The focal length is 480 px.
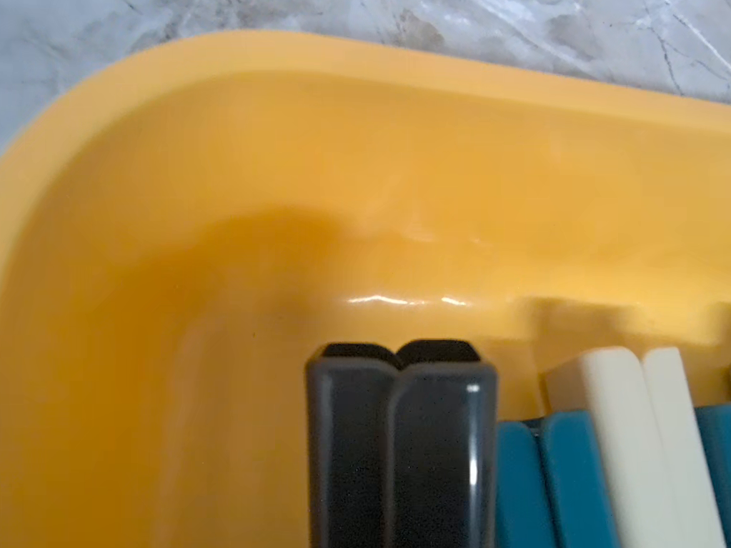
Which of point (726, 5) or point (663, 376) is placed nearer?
point (663, 376)

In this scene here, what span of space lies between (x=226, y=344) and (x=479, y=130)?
0.270 feet

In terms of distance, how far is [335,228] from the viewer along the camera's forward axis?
11.6cm

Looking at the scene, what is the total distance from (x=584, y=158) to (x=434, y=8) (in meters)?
0.118

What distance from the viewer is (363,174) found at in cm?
10.1

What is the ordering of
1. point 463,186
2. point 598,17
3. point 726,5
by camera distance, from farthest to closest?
point 726,5 > point 598,17 > point 463,186

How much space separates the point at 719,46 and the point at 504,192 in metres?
0.194

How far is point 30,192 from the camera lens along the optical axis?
3.00 inches

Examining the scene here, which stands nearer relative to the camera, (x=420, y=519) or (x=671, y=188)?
(x=420, y=519)

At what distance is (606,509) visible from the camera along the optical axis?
0.112 metres

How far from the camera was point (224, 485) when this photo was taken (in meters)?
0.119

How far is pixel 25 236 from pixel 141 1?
0.120m

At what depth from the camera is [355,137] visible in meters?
0.093

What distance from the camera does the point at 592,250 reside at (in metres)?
0.132

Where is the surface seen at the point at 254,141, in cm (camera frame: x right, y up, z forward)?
(-2.0, 2.1, 9.1)

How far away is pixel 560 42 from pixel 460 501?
0.194 meters

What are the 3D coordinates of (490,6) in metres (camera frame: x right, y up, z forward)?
(0.050, 0.097, 0.204)

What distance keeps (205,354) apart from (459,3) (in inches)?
6.24

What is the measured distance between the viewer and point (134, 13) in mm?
167

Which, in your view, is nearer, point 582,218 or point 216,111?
point 216,111

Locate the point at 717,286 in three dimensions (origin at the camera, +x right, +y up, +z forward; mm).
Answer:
(113, -4, 151)

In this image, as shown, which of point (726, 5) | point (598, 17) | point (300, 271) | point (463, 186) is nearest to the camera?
point (463, 186)

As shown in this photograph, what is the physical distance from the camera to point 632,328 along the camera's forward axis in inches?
6.21
